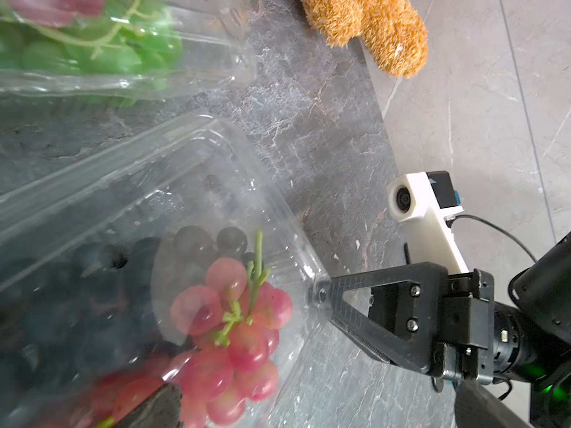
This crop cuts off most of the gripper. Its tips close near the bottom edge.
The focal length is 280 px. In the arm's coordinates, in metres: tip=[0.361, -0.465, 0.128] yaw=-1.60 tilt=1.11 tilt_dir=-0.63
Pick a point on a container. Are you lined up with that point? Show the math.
Container: pixel (186, 175)
Going straight down, the gripper lands at: (224, 391)
Offset right in the image ≈ -0.017 m
Offset up in the image ≈ 0.119 m
Image right, in the arm's axes = (cos(yaw), sin(yaw)) = (cos(-1.60), sin(-1.60)) = (-0.029, -1.000)
Image up, in the arm's axes = (-sin(yaw), cos(yaw)) = (1.000, -0.029)
Move = offset right × image right + offset up × image up = -0.017 × (-0.029, -1.000) + 0.119 × (1.000, -0.029) = (0.119, 0.014) m
New position = tip + move = (0.361, -0.465) + (0.119, 0.014) = (0.480, -0.451) m
Length of the move = √(0.119² + 0.014²) = 0.120 m
Lined up (within 0.02 m)? 0.120 ≥ 0.02, so no
